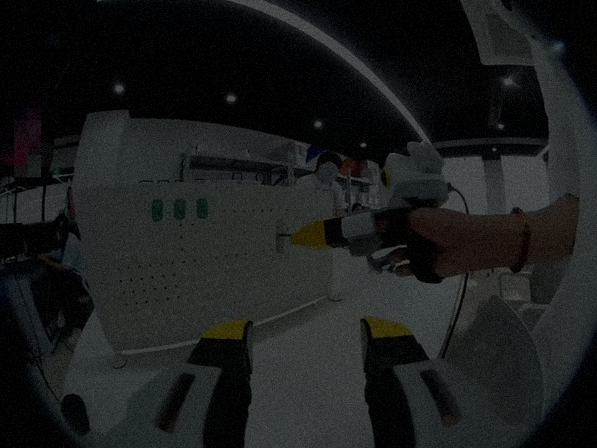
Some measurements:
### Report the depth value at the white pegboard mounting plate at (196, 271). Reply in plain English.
The depth is 1.2 ft.

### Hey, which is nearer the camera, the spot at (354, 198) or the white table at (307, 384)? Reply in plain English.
That's the white table at (307, 384).

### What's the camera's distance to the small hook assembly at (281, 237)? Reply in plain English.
0.8 ft or so.

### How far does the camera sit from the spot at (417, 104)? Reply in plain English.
Close to 8.7 ft.

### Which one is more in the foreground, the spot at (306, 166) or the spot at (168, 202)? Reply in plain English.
That would be the spot at (168, 202).

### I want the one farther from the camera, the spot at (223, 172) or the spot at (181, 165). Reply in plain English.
That would be the spot at (223, 172).

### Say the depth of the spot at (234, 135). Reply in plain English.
That's 9.3 ft.

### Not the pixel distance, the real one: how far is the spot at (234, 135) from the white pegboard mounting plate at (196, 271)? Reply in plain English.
Approximately 10.1 ft.

